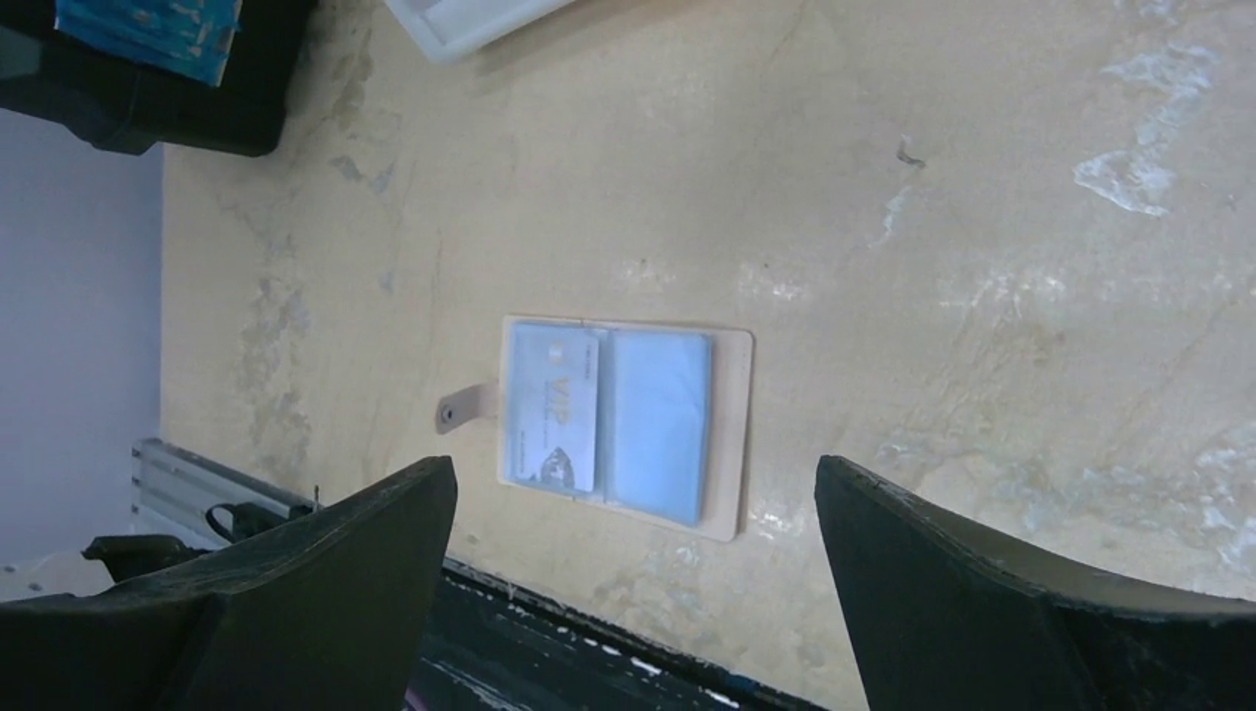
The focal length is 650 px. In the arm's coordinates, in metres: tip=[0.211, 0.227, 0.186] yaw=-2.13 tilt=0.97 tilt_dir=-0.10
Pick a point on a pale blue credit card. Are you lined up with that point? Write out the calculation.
Pale blue credit card: at (551, 378)
Going straight down, the gripper lands at: (841, 425)
Error right in the picture ≈ -0.163 m
Error up in the picture ≈ 0.022 m
Picture right, in the arm's axes = (cos(yaw), sin(yaw)) = (cos(-2.13), sin(-2.13)) = (-0.531, -0.848)
Picture up, in the arm's axes = (-sin(yaw), cos(yaw)) = (0.848, -0.531)
Move = error right × picture right + error up × picture up = -0.163 × (-0.531, -0.848) + 0.022 × (0.848, -0.531) = (0.105, 0.127) m
Target = tip + move = (0.211, 0.227) + (0.105, 0.127) = (0.316, 0.354) m
Length of the move = √(0.105² + 0.127²) = 0.165 m
Lined up (within 0.02 m)? 0.165 ≥ 0.02, so no
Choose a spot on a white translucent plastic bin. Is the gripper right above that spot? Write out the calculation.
White translucent plastic bin: at (437, 30)
Going straight down, the gripper lands at: (841, 425)
Error right in the picture ≈ -0.207 m
Error up in the picture ≈ 0.218 m
Picture right, in the arm's axes = (cos(yaw), sin(yaw)) = (cos(-2.13), sin(-2.13)) = (-0.531, -0.848)
Picture up, in the arm's axes = (-sin(yaw), cos(yaw)) = (0.848, -0.531)
Move = error right × picture right + error up × picture up = -0.207 × (-0.531, -0.848) + 0.218 × (0.848, -0.531) = (0.295, 0.060) m
Target = tip + move = (0.211, 0.227) + (0.295, 0.060) = (0.506, 0.287) m
Length of the move = √(0.295² + 0.060²) = 0.301 m
Lined up (within 0.02 m)? 0.301 ≥ 0.02, so no
